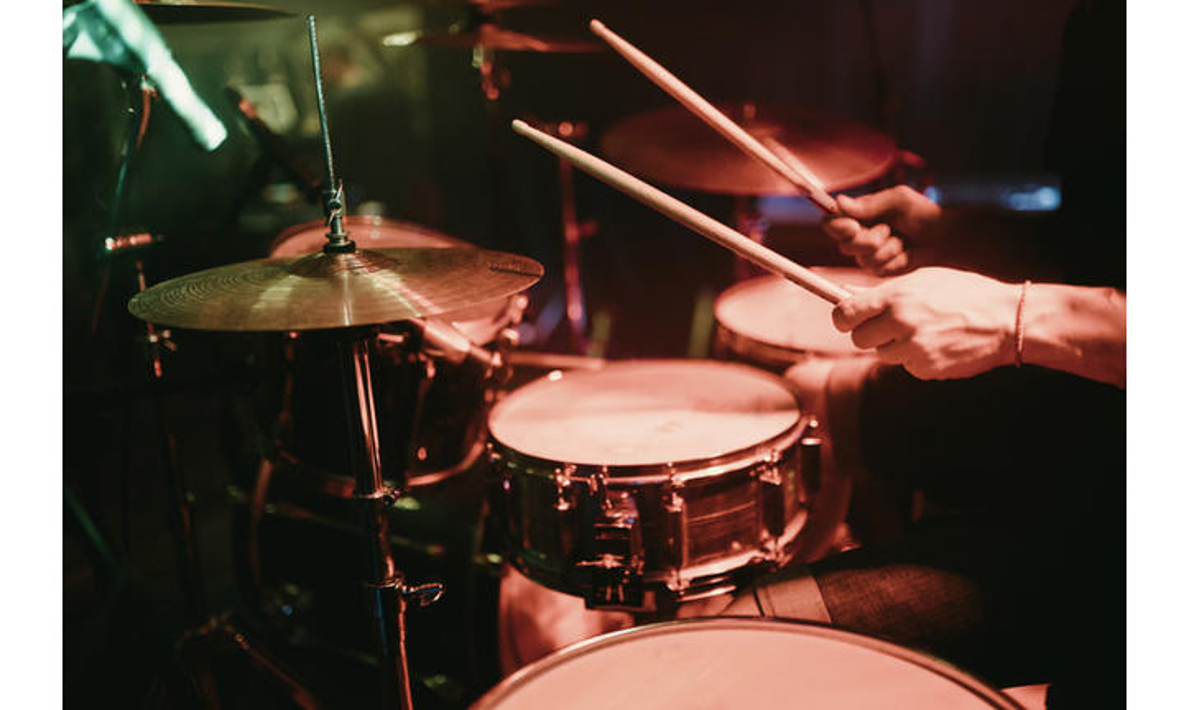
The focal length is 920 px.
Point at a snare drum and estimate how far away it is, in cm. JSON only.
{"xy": [650, 479], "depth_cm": 87.0}
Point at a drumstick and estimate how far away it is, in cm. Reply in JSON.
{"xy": [689, 217], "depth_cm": 80.6}
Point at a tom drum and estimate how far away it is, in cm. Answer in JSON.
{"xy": [781, 321], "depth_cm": 136.9}
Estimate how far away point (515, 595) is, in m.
1.07
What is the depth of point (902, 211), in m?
1.07
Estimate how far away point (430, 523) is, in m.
1.23
